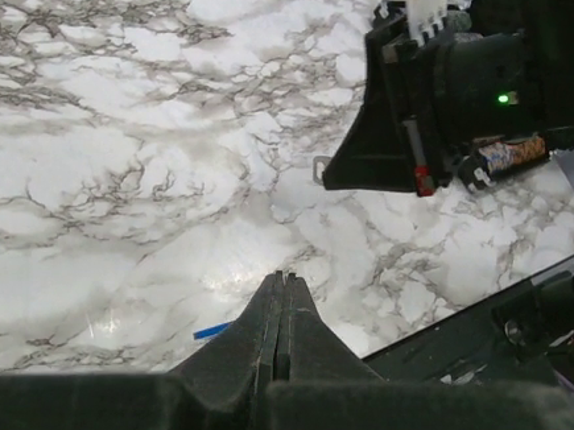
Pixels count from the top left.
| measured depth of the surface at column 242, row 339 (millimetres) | 96 |
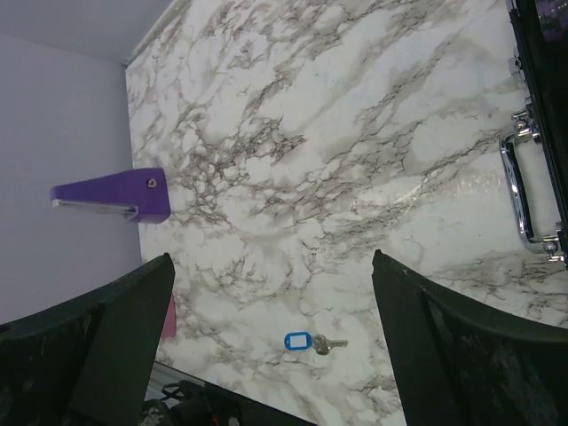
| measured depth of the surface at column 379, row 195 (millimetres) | 384 |
